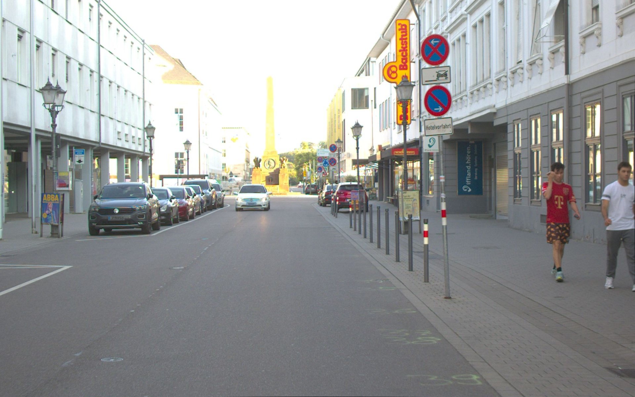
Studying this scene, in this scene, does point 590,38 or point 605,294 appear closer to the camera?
point 605,294

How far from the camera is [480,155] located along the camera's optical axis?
50997 millimetres

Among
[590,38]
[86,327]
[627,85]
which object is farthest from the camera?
[590,38]

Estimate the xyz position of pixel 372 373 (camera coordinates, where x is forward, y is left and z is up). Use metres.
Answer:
(9.22, -0.47, -1.45)

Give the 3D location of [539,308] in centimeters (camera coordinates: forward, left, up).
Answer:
(1412, -279, -141)

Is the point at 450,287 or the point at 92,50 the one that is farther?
the point at 92,50

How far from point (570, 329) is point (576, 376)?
312cm

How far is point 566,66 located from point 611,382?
68.8ft

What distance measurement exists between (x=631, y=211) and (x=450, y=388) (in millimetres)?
7677

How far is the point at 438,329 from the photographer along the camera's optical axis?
1190 centimetres

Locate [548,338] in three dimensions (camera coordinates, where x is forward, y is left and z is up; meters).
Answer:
(11.44, -2.35, -1.45)

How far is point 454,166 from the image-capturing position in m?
50.9

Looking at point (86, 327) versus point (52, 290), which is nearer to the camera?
point (86, 327)

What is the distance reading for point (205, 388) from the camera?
8533mm

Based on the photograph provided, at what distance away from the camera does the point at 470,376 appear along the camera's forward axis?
9.07 m

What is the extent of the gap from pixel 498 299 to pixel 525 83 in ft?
66.7

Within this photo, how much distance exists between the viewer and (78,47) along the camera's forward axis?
53.3 m

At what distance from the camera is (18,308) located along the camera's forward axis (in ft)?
45.8

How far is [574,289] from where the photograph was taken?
52.5 feet

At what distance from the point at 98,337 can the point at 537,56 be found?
77.5 ft

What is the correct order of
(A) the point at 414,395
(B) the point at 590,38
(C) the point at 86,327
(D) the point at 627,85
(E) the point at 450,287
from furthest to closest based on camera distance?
1. (B) the point at 590,38
2. (D) the point at 627,85
3. (E) the point at 450,287
4. (C) the point at 86,327
5. (A) the point at 414,395

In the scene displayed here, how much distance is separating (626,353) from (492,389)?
2498mm

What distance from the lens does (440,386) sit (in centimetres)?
865
